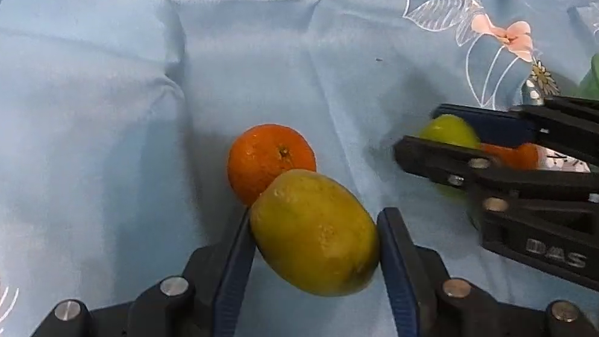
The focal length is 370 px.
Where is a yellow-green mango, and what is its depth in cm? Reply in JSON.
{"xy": [315, 240], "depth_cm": 9.9}
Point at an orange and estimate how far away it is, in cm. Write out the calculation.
Position in the image: (270, 158)
Edges: (227, 179), (304, 137)
Span in pixels = √((304 - 227)² + (179 - 137)²) = 88 px
True span ≈ 4.0 cm
Distance from the camera = focal length × true span / span in pixels = 370 × 4.0 / 88 = 16.8 cm
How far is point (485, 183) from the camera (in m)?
0.129
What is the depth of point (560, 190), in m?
0.113
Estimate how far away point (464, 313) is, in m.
0.067
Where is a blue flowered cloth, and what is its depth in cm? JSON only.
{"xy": [139, 31], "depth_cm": 17.8}
